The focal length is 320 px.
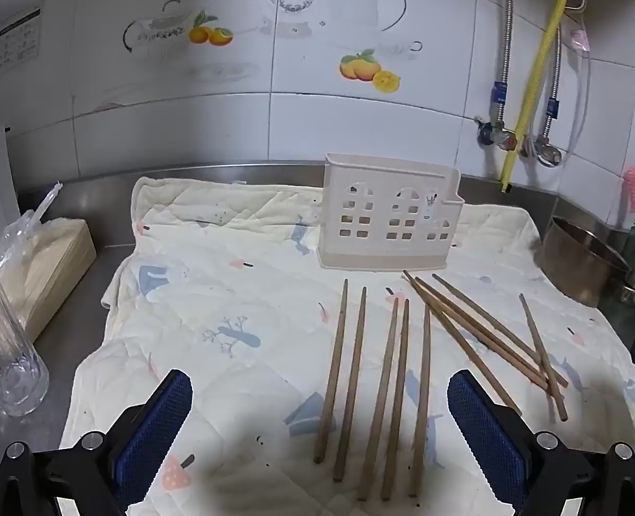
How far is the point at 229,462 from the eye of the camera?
7.35 inches

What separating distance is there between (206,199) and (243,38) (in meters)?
0.249

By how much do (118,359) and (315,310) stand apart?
21.4cm

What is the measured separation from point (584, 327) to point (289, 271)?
44.4 cm

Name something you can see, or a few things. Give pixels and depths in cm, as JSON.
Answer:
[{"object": "beige perforated utensil holder", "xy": [389, 213], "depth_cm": 38.9}, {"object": "tissue pack", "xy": [54, 264], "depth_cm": 31.0}, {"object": "cream quilted cloth", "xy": [224, 280], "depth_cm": 38.0}]

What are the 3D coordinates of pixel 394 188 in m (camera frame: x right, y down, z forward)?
(0.092, -0.085, 0.371)

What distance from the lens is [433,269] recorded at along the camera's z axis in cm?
44.4

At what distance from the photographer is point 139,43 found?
1.106 ft

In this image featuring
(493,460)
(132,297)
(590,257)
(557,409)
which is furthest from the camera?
(590,257)

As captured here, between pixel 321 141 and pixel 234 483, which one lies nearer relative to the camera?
pixel 234 483

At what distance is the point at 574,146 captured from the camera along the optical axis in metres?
0.518

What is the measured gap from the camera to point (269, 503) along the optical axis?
0.162m

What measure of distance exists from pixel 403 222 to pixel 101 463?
0.394 m

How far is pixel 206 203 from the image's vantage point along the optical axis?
437 millimetres

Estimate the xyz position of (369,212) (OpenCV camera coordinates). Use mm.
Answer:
(63, -57, 387)

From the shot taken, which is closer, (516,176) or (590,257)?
(590,257)

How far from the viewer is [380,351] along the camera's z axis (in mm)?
299

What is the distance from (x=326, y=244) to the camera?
0.412m
